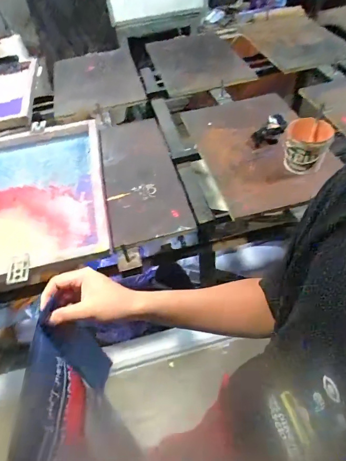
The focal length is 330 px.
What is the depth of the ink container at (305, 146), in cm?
101.6
